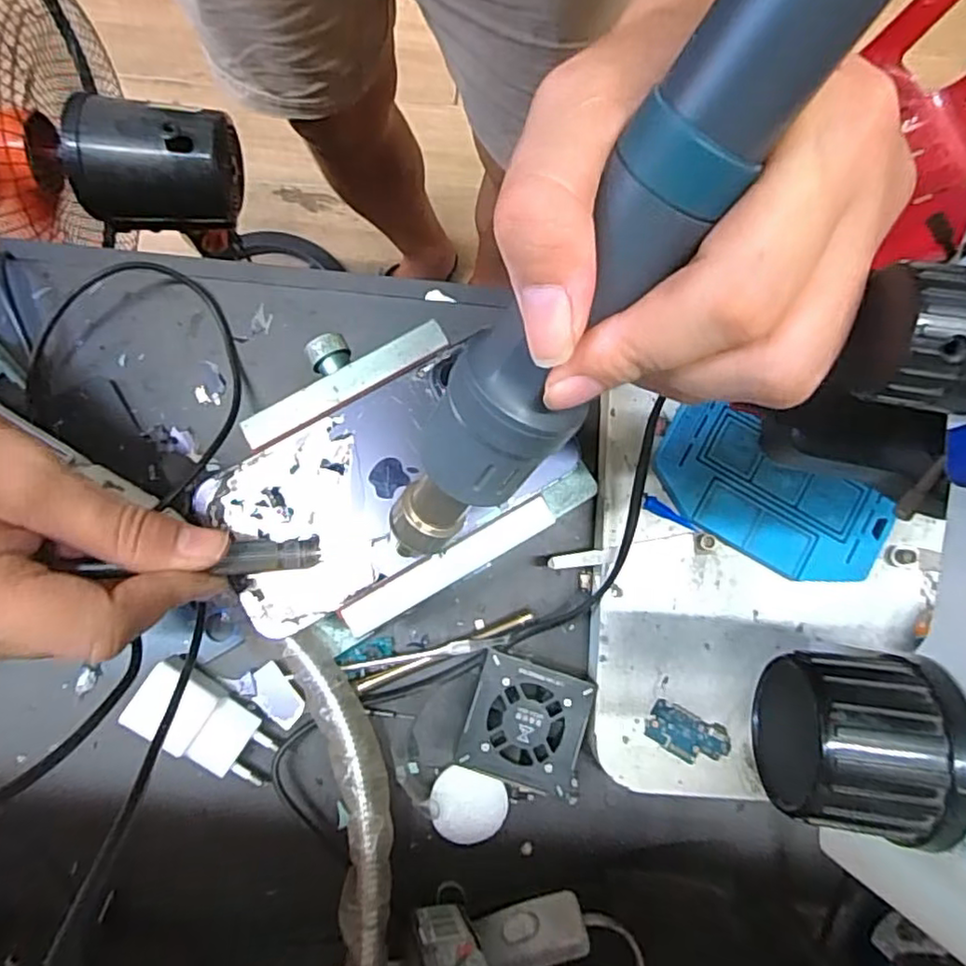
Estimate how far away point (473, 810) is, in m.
0.318
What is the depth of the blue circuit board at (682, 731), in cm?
31.0
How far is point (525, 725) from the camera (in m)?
0.306
